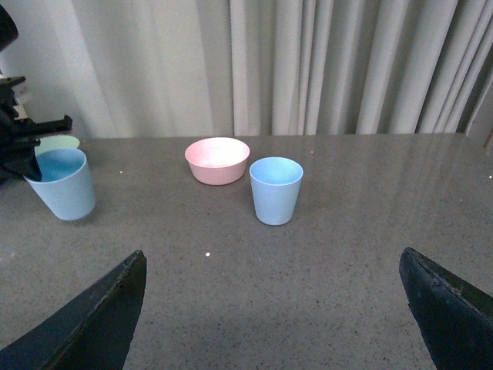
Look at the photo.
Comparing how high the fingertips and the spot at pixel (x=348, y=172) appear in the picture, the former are lower.
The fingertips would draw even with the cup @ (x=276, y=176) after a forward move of 0.353 m.
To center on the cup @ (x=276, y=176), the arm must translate right.
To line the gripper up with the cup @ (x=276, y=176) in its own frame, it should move 0.037 m to the right and 0.157 m down.
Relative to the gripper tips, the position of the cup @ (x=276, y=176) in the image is higher.
